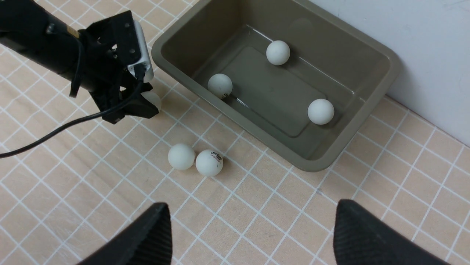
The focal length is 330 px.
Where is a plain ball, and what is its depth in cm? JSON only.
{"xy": [278, 50], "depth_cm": 55.1}
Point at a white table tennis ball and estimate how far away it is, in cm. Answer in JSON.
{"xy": [320, 111], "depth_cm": 51.1}
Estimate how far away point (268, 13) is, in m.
0.567
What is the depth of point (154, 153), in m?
0.517
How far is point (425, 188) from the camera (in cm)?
49.9
